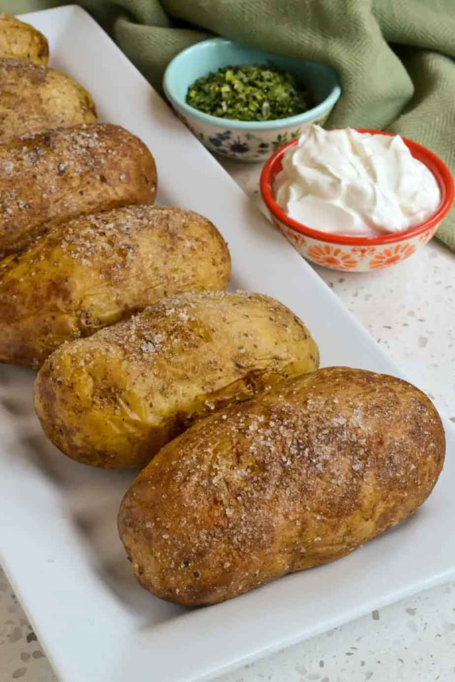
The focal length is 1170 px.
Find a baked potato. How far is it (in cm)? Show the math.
Location: (279, 485)
Opposite edges: (129, 553), (435, 414)
Size in pixels = √((435 - 129)² + (553 - 414)²) = 336 px
Physical size ≈ 12.2 cm
Distance = focal length × physical size / size in pixels = 1170 × 12.2 / 336 = 42.5 cm
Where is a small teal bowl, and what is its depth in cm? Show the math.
Location: (246, 131)
Opposite edges: (164, 88), (331, 110)
Size in pixels = √((331 - 164)² + (110 - 88)²) = 168 px
Physical size ≈ 8.8 cm
Distance = focal length × physical size / size in pixels = 1170 × 8.8 / 168 = 61.3 cm
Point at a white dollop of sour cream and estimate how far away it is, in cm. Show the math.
Location: (355, 184)
Opposite edges: (279, 173), (440, 195)
Size in pixels = √((440 - 279)² + (195 - 173)²) = 162 px
Physical size ≈ 7.7 cm
Distance = focal length × physical size / size in pixels = 1170 × 7.7 / 162 = 55.6 cm
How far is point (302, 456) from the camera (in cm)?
42.4
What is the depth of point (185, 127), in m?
0.61
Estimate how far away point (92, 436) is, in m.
0.45
